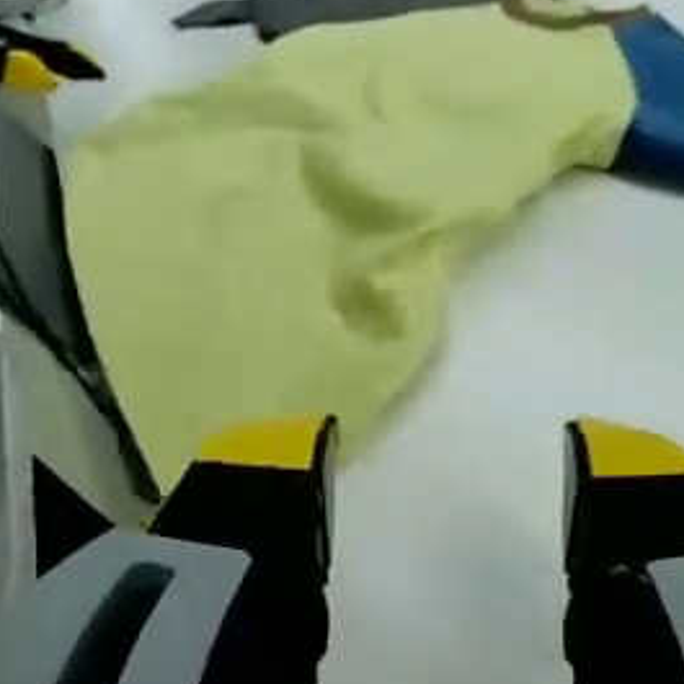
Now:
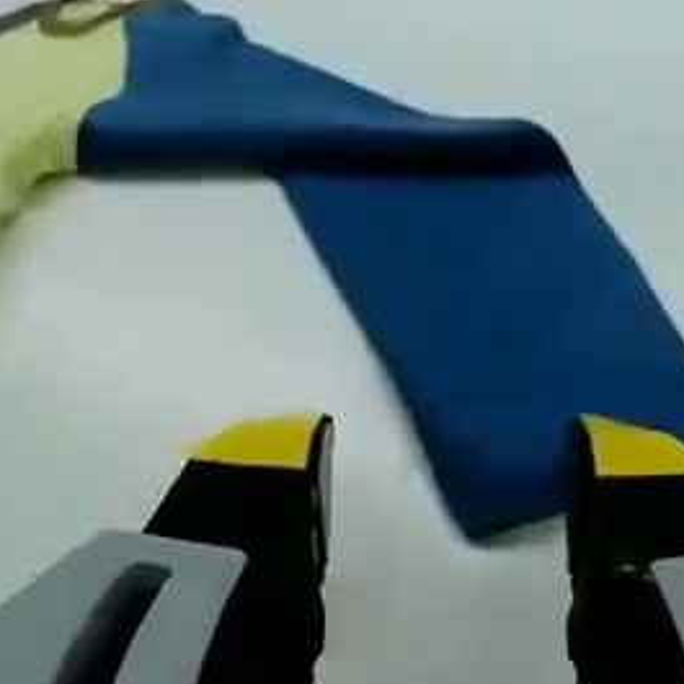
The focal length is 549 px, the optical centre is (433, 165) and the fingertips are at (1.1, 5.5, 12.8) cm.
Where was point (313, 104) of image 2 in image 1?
out of view
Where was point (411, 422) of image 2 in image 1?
out of view
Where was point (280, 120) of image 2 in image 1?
out of view
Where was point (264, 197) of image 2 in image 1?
out of view
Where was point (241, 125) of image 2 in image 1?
out of view
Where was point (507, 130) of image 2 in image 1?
out of view
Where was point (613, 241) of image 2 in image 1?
out of view
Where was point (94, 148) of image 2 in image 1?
[633, 152]
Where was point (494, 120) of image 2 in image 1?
out of view
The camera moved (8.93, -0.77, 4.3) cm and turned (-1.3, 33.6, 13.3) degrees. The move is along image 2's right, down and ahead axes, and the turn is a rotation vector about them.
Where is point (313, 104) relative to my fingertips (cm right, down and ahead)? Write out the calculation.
In image 1: out of view, so can't triangulate
Depth by eye ≈ 24.3 cm
Right of the camera = (x − centre x) × depth ÷ focal length = (313 − 433) × 24.3 ÷ 549 = -5.3 cm
Down from the camera = (y − centre y) × depth ÷ focal length = (104 − 165) × 24.3 ÷ 549 = -2.7 cm
From the fingertips = (right, down, depth) − fingertips = (-5.3, -2.7, 24.3) − (1.1, 5.5, 12.8) = (-6.4, -8.2, 11.5) cm
Between the fingers? no
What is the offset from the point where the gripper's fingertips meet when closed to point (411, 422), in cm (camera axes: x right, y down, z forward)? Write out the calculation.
In image 1: out of view, so can't triangulate
Depth by eye ≈ 13.7 cm
Right of the camera ≈ -0.6 cm
Down from the camera ≈ 6.9 cm
From the fingertips = (right, down, depth) − fingertips = (-0.6, 6.9, 13.7) − (1.1, 5.5, 12.8) = (-1.7, 1.4, 0.9) cm
Between the fingers? maybe
